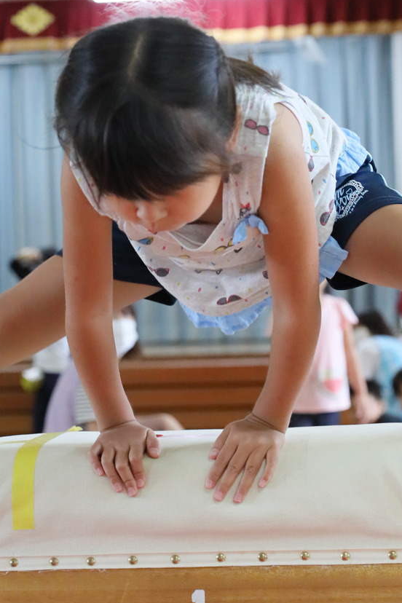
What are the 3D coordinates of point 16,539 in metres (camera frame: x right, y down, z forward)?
(-0.21, 0.27, 1.27)

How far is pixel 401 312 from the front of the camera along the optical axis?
22.2ft

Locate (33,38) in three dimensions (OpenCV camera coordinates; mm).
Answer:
(-1064, -1669, 7041)

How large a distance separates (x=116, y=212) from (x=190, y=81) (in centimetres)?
18

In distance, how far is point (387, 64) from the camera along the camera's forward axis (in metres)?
7.03

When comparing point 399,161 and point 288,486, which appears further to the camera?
point 399,161

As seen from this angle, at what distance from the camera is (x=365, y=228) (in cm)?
152

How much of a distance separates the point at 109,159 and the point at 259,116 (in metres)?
0.25

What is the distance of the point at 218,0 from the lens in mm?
6875

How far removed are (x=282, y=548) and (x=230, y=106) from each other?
1.64 feet

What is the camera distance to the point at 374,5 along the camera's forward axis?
681 cm

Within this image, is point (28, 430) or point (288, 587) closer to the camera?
point (288, 587)

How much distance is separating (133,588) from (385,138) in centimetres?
601

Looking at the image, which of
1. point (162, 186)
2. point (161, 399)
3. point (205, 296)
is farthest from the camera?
point (161, 399)

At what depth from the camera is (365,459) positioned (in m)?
1.23

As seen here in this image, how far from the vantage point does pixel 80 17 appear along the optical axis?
6987 millimetres

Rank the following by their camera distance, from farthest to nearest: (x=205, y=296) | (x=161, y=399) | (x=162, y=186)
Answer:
1. (x=161, y=399)
2. (x=205, y=296)
3. (x=162, y=186)

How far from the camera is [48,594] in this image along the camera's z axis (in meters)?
1.26

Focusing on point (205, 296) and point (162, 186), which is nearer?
point (162, 186)

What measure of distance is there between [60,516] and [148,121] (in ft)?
1.51

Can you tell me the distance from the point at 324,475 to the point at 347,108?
19.6ft

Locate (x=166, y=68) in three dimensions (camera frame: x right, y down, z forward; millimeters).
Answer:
(-37, -251, 1192)

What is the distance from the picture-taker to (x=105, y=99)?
1.17m
